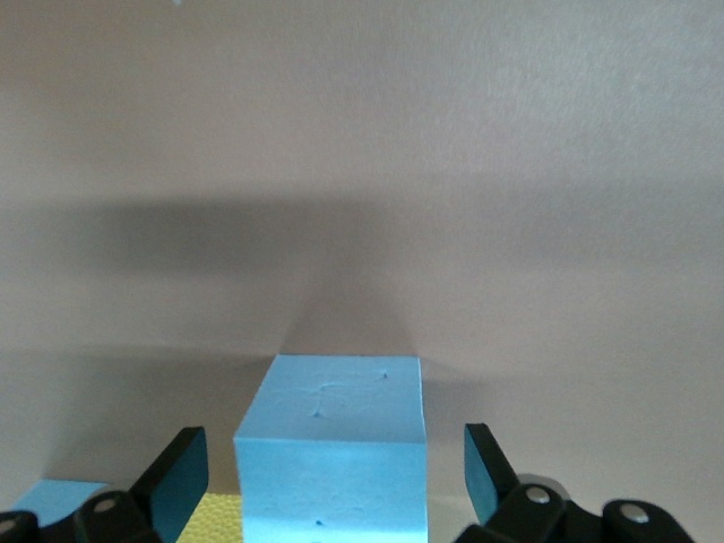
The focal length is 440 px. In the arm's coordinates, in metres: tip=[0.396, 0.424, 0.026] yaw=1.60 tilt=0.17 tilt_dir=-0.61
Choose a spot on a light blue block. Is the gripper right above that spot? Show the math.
Light blue block: pixel (330, 440)
Going straight down, the gripper lands at: (335, 432)
Offset right in the picture ~ 0.004 m
Offset up in the picture ~ 0.019 m
Picture right, in the arm's axes = (cos(yaw), sin(yaw)) = (cos(1.60), sin(1.60)) = (-0.029, 1.000)
Picture up, in the arm's axes = (-sin(yaw), cos(yaw)) = (-1.000, -0.029)
Move = offset right * picture right + offset up * picture up = 0.004 * (-0.029, 1.000) + 0.019 * (-1.000, -0.029) = (-0.019, 0.003) m
New position = tip + move = (0.396, 0.424) + (-0.019, 0.003) = (0.377, 0.427) m
Length of the move = sqrt((-0.019)**2 + 0.003**2) = 0.019 m
Lined up (within 0.02 m)? 0.019 < 0.02, so yes
